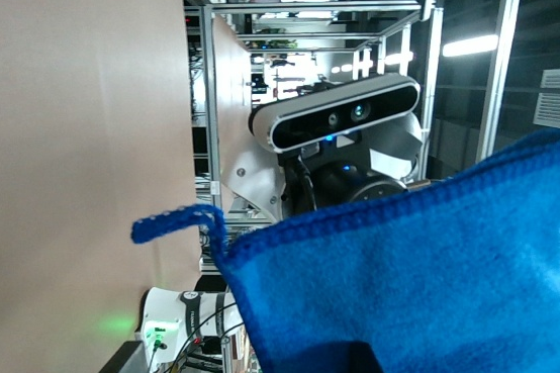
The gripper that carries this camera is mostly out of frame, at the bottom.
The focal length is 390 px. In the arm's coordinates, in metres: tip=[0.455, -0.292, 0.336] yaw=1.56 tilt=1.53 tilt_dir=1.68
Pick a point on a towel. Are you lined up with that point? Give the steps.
Towel: pixel (443, 275)
Where the gripper would land if lowered vertically: (247, 369)
Gap right in the image ~ -0.019 m, after correcting for the viewing angle (in raw pixels, the point is right of the landing spot)
Gap up in the image ~ 0.040 m
Image right, in the arm's axes = (cos(yaw), sin(yaw)) = (cos(1.56), sin(1.56)) = (0.011, 1.000)
Image up, in the arm's axes = (-sin(yaw), cos(yaw)) = (-1.000, 0.011)
Move = gap right * image right + gap up * image up = -0.019 * (0.011, 1.000) + 0.040 * (-1.000, 0.011) = (-0.040, -0.019) m
Goal = tip + move = (0.455, -0.292) + (-0.040, -0.019) = (0.415, -0.311) m
Distance to move = sqrt((-0.040)**2 + (-0.019)**2) = 0.044 m
Lined up (within 0.02 m)? 0.044 >= 0.02, so no
